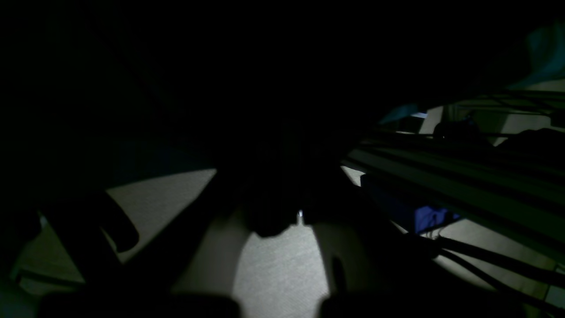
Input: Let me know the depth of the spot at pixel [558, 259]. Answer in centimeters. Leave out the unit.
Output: 18.1
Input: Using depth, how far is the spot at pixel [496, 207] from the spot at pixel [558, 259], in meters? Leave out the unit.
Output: 0.052
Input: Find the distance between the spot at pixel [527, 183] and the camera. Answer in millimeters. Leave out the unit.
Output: 193
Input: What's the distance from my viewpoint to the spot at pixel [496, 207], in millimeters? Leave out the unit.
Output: 211
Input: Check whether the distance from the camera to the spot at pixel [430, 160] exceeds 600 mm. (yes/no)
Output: No
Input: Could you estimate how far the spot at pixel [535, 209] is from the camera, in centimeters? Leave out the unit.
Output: 18.7
